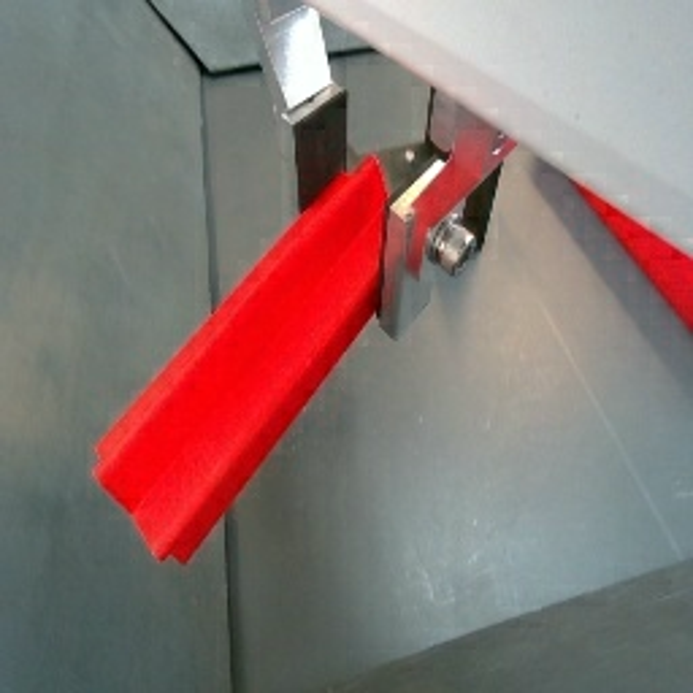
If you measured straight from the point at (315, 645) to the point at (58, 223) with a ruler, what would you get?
About 23.7cm.
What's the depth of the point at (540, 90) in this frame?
About 6.2cm.
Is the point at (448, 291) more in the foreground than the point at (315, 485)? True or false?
False.
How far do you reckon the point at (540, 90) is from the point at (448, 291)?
About 27.9cm.
